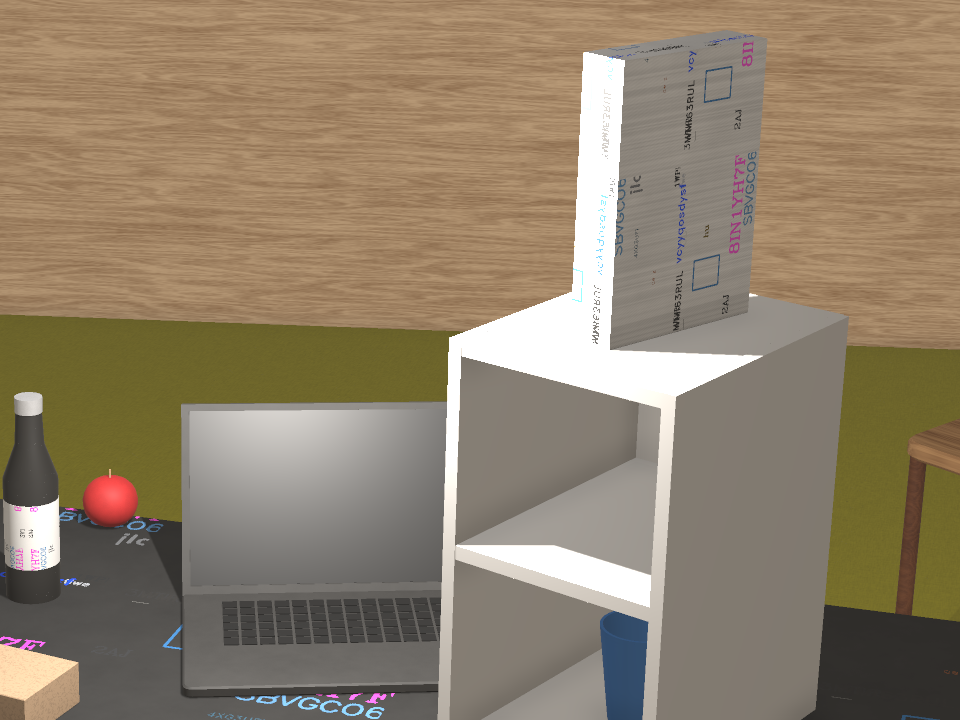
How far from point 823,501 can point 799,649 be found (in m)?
0.15

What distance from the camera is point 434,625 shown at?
8.446 ft

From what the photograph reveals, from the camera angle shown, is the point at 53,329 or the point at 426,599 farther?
the point at 53,329

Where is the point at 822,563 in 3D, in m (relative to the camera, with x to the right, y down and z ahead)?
(0.341, 0.203, 2.379)

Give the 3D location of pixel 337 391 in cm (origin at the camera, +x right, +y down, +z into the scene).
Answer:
(-32.9, 7.3, 551.0)

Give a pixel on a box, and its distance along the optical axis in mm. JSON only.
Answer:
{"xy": [666, 186], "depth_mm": 2180}

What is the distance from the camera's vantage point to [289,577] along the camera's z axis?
264.7 centimetres

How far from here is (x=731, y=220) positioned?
2257 millimetres

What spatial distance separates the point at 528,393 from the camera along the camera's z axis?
2.31 m

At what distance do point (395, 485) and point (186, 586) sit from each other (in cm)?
25.8

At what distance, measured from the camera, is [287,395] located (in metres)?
5.47

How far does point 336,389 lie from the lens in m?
5.52

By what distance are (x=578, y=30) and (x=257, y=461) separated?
3234 mm

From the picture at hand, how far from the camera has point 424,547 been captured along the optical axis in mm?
2672

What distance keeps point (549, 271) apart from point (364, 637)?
11.286 ft

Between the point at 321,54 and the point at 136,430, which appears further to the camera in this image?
the point at 321,54

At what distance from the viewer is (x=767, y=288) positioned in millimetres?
5929

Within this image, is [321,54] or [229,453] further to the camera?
[321,54]
